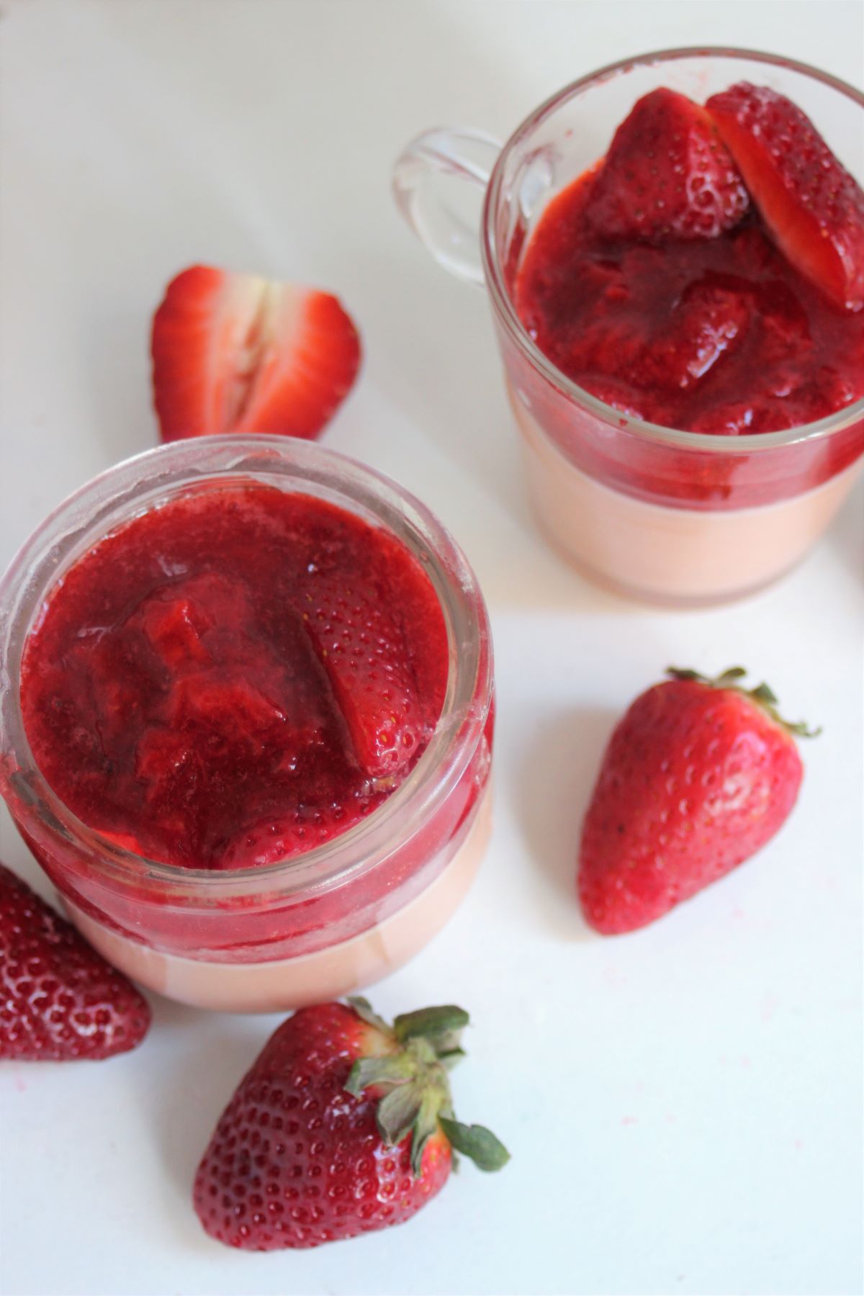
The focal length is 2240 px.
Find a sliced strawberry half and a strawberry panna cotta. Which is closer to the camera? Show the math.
Sliced strawberry half: pixel (248, 356), depth ~ 38.6 cm
Strawberry panna cotta: pixel (235, 675), depth ~ 29.7 cm
Compare the depths: 29.7 < 38.6
Answer: strawberry panna cotta
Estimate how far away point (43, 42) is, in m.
0.42
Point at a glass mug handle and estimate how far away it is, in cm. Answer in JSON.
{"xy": [432, 194], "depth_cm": 38.3}
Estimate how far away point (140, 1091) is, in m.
0.35
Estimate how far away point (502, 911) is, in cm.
36.1
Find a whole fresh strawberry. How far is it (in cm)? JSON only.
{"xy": [338, 1129], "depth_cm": 32.2}
